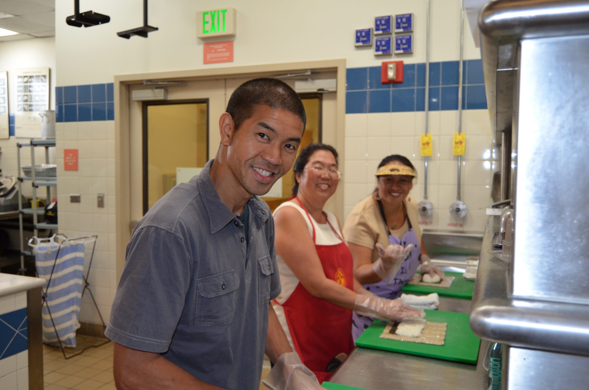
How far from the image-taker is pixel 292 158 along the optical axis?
1.12 m

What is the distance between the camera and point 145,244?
895mm

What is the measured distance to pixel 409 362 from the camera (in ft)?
4.66

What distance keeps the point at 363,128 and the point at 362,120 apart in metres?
0.06

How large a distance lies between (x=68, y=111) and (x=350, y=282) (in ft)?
10.6

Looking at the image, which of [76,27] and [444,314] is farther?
[76,27]

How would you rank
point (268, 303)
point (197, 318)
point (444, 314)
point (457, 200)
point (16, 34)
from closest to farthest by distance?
point (197, 318) → point (268, 303) → point (444, 314) → point (457, 200) → point (16, 34)

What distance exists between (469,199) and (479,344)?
165 centimetres

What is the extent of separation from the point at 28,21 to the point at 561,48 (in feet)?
18.3

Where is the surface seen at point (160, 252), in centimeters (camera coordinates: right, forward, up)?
(-27, 89, -12)

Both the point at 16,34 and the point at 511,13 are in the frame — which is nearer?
the point at 511,13

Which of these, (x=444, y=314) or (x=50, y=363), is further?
(x=50, y=363)

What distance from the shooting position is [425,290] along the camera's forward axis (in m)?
2.33

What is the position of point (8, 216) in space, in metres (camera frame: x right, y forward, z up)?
(-3.16, 4.92, -0.24)

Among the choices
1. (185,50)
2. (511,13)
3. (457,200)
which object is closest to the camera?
(511,13)

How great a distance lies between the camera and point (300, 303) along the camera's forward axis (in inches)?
75.4

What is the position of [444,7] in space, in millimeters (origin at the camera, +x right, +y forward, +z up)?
(993, 2953, 1241)

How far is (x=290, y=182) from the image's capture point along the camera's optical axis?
351cm

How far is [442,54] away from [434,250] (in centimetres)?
132

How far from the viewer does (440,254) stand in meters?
3.03

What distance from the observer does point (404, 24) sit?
9.89 feet

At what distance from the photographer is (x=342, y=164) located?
3.24 metres

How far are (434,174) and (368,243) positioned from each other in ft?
3.29
